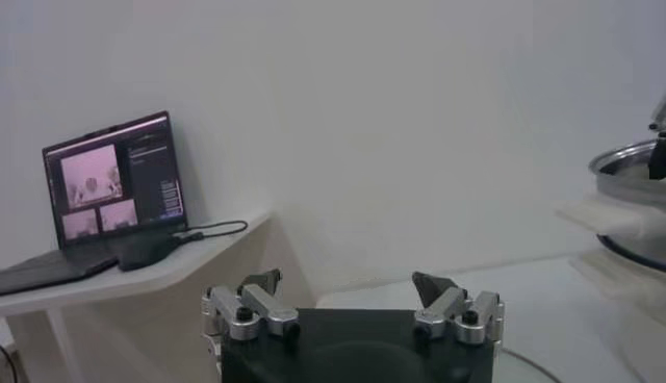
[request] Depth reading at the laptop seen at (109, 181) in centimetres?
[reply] The depth is 76.7 cm.
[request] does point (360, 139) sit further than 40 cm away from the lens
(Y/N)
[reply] Y.
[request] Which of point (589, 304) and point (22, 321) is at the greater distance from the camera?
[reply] That's point (22, 321).
